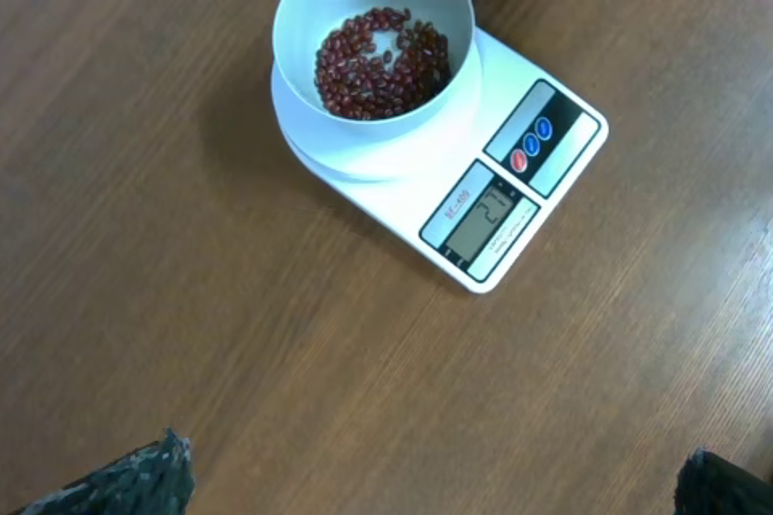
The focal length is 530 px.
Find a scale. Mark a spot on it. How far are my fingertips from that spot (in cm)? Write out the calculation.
Where the fingertips would meet: at (437, 475), depth ≈ 9.5 cm
Scale: at (461, 184), depth ≈ 35.5 cm
Forward = object depth - fingertip depth = 35.5 - 9.5 = 26.0 cm
Right of the fingertips ≈ 1.4 cm
Down from the fingertips ≈ -10.6 cm
Straight-line distance = √(forward² + right² + down²) = √(26.0² + 1.4² + (-10.6)²) = 28.1 cm
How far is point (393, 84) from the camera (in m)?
0.339
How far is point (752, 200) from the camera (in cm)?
36.4
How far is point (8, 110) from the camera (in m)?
0.411
